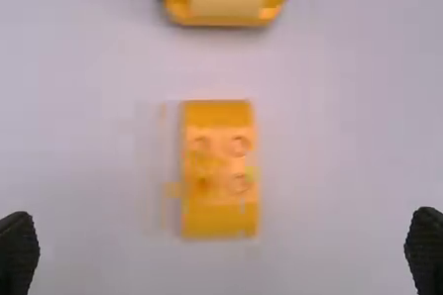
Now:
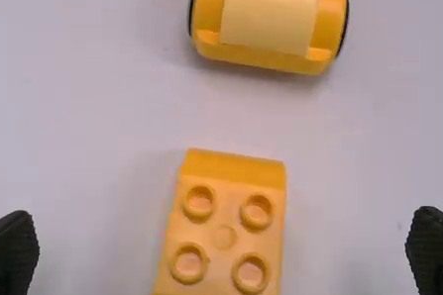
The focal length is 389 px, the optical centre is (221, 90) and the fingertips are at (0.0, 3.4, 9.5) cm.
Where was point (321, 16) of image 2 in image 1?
out of view
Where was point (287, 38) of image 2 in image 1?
[243, 6]
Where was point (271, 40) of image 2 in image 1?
[230, 8]
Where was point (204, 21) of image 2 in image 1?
out of view
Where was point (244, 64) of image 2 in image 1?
[209, 25]
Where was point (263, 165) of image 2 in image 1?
[236, 108]
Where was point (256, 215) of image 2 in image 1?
[238, 147]
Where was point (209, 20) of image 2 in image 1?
out of view
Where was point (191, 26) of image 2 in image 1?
out of view
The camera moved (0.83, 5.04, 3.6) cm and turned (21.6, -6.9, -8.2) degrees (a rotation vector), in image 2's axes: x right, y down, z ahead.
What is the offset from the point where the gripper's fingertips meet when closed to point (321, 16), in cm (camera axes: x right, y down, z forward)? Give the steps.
Same point in image 1: out of view, so can't triangulate
Depth ≈ 13.8 cm
Right of the camera = (x - centre x) * depth / focal length = (321 - 221) * 13.8 / 389 = 3.5 cm
Down from the camera = (y - centre y) * depth / focal length = (16 - 90) * 13.8 / 389 = -2.6 cm
From the fingertips = (right, down, depth) - fingertips = (3.5, -2.6, 13.8) - (0.0, 3.4, 9.5) = (3.5, -6.0, 4.3) cm
Between the fingers? no
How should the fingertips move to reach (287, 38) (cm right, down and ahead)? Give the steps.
Same point in image 1: (243, 6)
Lens distortion: small
Without the rotation = (243, 6) rotated by (-21.6, 6.9, 8.2) degrees = (292, 162)
Disparity in y = 162 - 38 = 124 px
Pixels from centre = 162 - 90 = 72 px
Depth = (focal length * move down - pixels from centre * move ahead) / disparity = (389 * 5.04 - 72 * 3.6) / 124 = (1960.56 - 259.2) / 124 = 1701.36 / 124 = 13.7 cm
Right of the camera = (x - centre x) * depth / focal length = (287 - 221) * 13.7 / 389 = 2.3 cm
Down from the camera = (y - centre y) * depth / focal length = (38 - 90) * 13.7 / 389 = -1.8 cm
From the fingertips = (right, down, depth) - fingertips = (2.3, -1.8, 13.7) - (0.0, 3.4, 9.5) = (2.3, -5.2, 4.2) cm
Between the fingers? no
